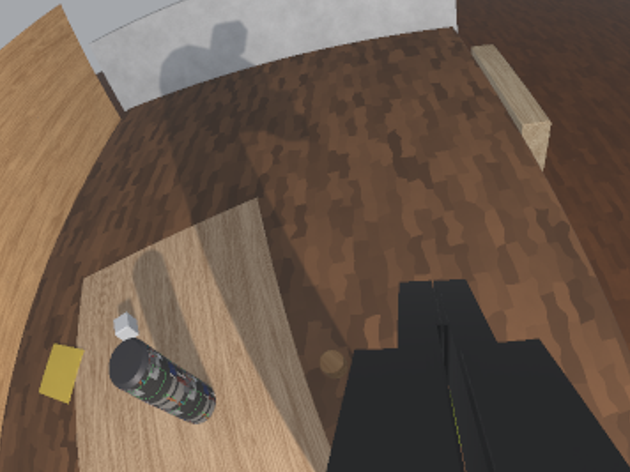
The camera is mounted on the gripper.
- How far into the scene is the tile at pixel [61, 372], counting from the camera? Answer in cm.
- Approximately 53.1 cm.
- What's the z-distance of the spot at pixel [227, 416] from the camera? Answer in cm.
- 42.0 cm or so.
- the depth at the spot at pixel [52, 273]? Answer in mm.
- It's about 696 mm away.
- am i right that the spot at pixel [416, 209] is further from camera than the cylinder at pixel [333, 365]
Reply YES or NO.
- YES.
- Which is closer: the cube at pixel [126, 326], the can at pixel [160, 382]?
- Looks like the can.
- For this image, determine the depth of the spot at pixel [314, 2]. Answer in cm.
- Maybe 83.7 cm.
